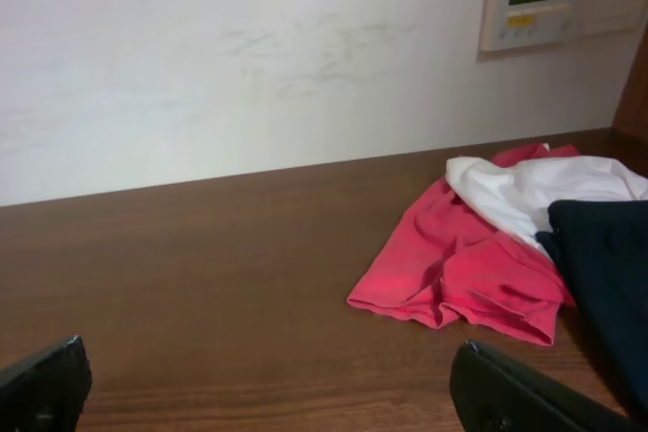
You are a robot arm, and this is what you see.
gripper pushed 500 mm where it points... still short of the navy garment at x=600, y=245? Nope
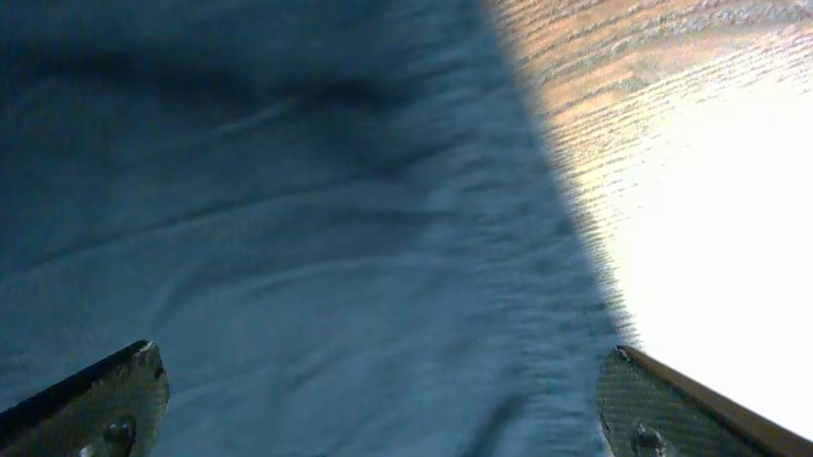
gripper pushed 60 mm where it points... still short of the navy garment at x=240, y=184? Yep
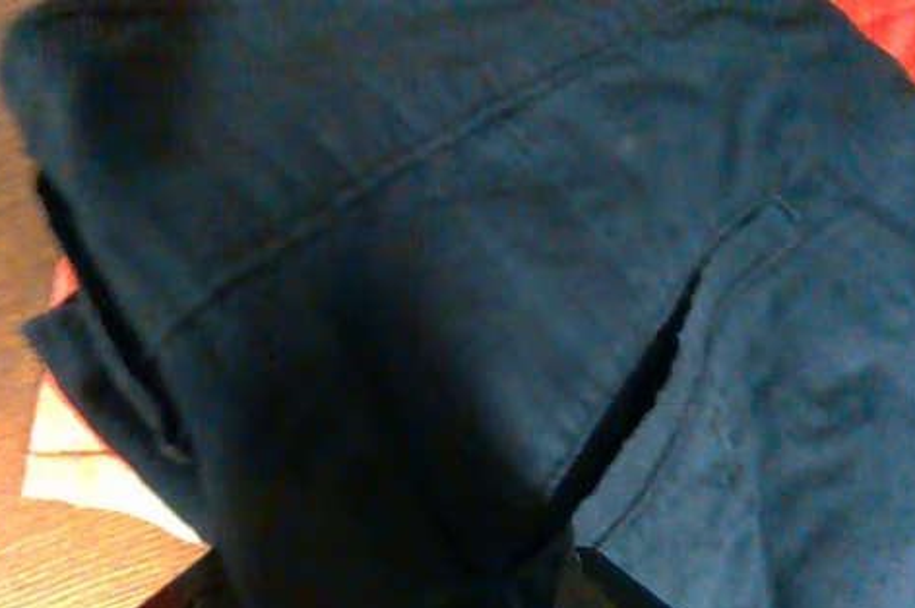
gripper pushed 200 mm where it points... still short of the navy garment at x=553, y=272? Nope
